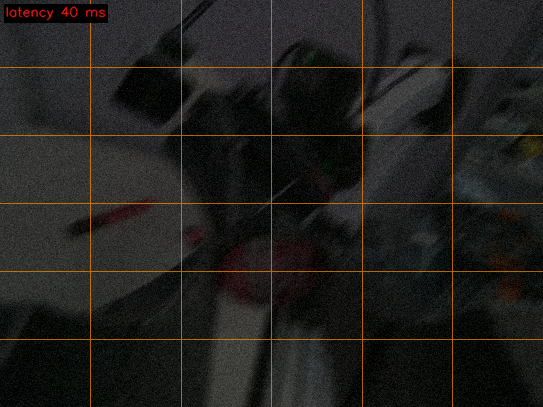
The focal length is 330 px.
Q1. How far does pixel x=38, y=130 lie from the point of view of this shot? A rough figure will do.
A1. Depth: 808 mm.

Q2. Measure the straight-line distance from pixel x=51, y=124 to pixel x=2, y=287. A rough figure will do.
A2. Around 556 mm, point to point.

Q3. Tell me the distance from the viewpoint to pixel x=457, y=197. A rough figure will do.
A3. Its depth is about 914 mm.

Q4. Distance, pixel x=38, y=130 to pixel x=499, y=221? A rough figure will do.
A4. That's roughly 1206 mm.

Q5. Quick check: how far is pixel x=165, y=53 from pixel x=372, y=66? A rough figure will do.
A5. Close to 564 mm.

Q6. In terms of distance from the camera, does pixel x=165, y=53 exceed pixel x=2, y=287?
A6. no

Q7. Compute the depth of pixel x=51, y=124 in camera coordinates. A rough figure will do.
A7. I'd estimate 872 mm.

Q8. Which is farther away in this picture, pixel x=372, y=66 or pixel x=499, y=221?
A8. Pixel x=499, y=221, by depth.

